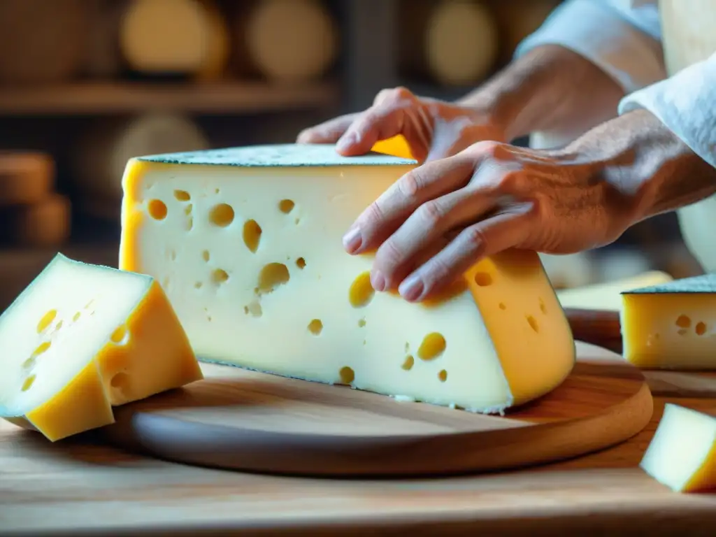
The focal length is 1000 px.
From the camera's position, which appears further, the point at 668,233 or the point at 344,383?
the point at 668,233

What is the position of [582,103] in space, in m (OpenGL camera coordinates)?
(0.37, 0.28, -1.67)

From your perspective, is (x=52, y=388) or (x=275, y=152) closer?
(x=52, y=388)

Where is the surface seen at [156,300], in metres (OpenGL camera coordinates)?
(-0.19, -0.03, -0.97)

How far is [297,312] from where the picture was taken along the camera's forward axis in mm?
1097

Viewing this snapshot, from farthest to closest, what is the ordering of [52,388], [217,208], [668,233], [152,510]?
[668,233] > [217,208] > [52,388] > [152,510]

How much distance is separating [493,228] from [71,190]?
70.4 inches

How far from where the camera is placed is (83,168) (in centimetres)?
240

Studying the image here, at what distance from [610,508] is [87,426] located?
47 centimetres

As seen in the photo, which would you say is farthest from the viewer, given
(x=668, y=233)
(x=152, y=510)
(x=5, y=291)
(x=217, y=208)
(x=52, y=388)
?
(x=668, y=233)

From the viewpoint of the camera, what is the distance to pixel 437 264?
0.94 meters

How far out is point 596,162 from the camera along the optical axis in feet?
3.64

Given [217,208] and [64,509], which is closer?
[64,509]

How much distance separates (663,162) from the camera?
116 centimetres

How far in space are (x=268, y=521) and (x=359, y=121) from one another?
650 mm

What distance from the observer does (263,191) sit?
1.10m

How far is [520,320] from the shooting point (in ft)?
3.24

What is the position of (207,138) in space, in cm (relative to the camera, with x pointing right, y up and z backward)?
(-40, 34, -264)

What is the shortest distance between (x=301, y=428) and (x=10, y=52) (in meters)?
1.64

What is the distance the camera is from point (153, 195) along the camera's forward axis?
1171 millimetres

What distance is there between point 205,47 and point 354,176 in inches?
52.5

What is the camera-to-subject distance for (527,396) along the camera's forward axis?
941mm

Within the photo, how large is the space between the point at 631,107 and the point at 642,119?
57 millimetres
